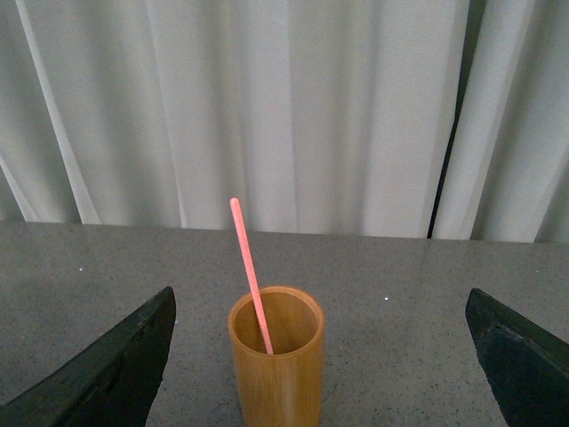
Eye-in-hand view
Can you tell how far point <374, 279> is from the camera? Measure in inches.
20.7
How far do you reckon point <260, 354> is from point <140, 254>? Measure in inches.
15.7
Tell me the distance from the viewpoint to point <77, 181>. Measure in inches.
24.6
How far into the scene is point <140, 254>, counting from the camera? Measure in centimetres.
58.7
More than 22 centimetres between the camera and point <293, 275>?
Yes.
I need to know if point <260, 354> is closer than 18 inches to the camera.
Yes.
